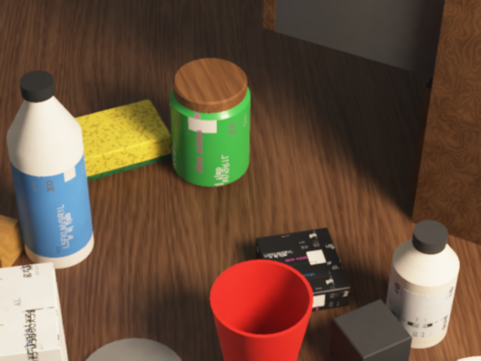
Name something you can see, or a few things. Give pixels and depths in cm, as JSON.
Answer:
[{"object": "bottle", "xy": [423, 283], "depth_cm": 101.8}, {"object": "box", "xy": [310, 262], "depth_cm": 111.7}]

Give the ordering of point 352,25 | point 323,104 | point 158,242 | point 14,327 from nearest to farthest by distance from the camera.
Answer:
point 14,327 → point 352,25 → point 158,242 → point 323,104

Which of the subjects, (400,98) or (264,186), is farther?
(400,98)

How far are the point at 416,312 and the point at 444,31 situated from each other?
0.251 metres

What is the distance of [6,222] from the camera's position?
1.136m

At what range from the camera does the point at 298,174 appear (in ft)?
4.100

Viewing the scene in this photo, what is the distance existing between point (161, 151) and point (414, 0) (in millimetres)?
342

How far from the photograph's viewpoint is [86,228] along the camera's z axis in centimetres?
113.6

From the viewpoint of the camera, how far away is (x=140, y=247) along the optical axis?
116.8cm

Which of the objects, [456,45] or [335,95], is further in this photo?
[335,95]

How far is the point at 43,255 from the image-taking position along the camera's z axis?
3.724ft

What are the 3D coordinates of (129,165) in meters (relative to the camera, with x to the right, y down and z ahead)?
(-0.119, -0.016, 1.249)

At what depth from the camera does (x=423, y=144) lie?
112.5 cm

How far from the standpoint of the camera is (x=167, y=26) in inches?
56.96

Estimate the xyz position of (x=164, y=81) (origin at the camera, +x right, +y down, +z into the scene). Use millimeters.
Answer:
(-89, -116, 1366)

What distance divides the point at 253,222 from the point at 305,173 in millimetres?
94

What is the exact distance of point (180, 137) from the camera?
119.6cm

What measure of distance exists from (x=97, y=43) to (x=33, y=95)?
406 mm
